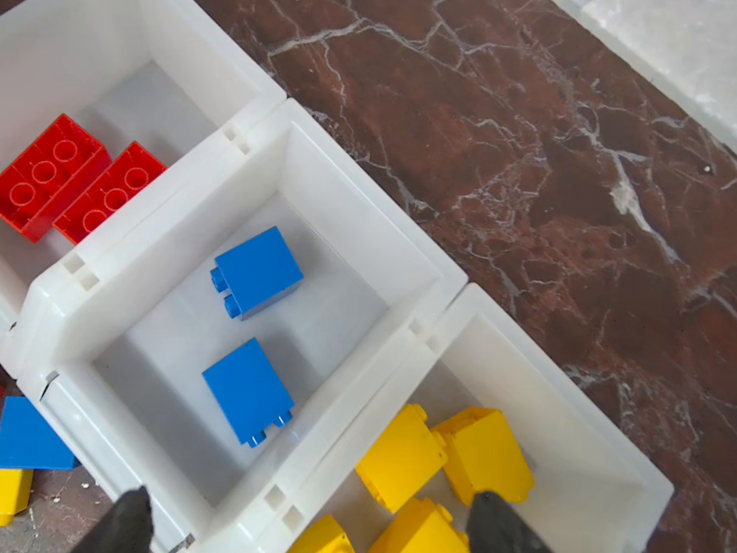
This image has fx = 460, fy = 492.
Q: Grasp planning: width of the blue plastic brick @ [255, 400], in cm? No need to be exact.
A: approx. 3 cm
Q: Teleop here, how wide is the red studded plastic brick @ [60, 164] so I can set the jaws, in cm? No need to be exact.
A: approx. 4 cm
Q: which one closer to camera, the red lego @ [137, 167] or the blue lego @ [28, 445]?
A: the blue lego
